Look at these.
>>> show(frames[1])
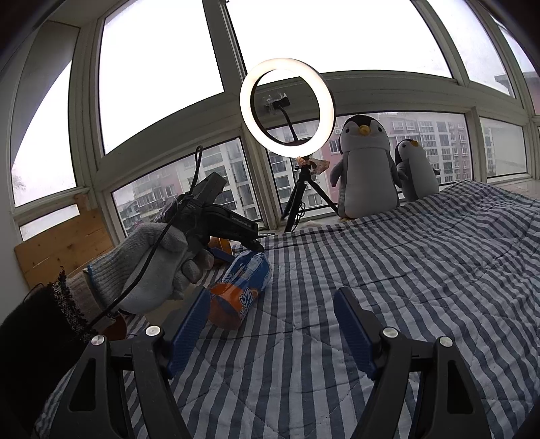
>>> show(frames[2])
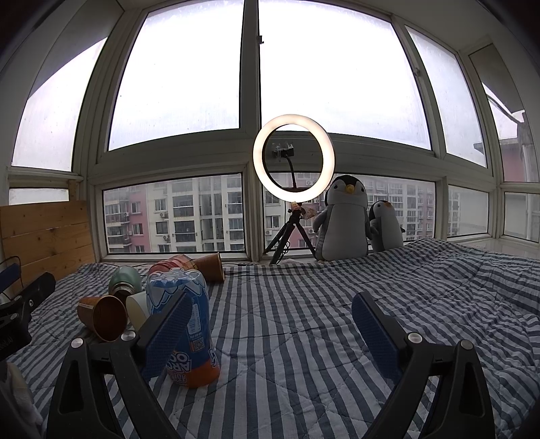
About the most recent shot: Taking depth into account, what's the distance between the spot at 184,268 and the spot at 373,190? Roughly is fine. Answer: 72 centimeters.
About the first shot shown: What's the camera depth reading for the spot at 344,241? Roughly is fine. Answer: 40 centimeters.
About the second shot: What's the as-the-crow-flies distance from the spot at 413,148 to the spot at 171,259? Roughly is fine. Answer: 100 centimeters.
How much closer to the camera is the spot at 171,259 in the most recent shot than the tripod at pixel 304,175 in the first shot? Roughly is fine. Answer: 10 centimeters.
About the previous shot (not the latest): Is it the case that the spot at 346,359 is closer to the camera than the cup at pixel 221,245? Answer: Yep.
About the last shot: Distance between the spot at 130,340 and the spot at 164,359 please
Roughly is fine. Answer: 2 centimeters.
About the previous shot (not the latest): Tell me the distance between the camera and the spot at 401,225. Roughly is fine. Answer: 39 centimeters.
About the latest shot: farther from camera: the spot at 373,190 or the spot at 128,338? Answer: The spot at 373,190.
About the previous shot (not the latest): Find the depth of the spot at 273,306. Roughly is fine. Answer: 28 centimeters.
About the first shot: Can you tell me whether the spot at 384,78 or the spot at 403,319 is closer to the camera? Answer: The spot at 403,319.
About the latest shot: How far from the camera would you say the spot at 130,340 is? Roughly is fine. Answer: 6 centimeters.
